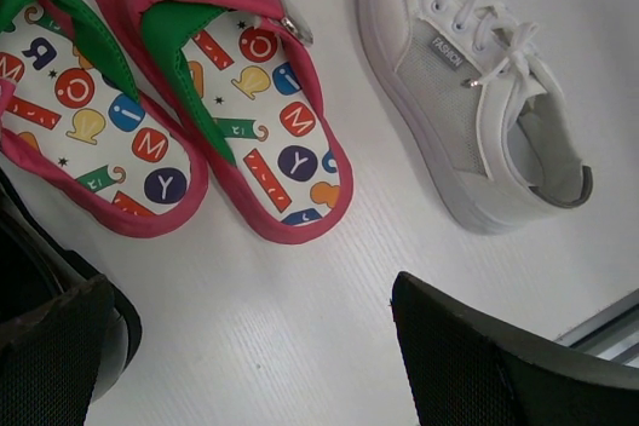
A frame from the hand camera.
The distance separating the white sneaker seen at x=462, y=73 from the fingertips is 242 millimeters.
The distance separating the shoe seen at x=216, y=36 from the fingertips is 227 millimeters.
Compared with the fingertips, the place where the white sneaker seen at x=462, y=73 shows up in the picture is higher.
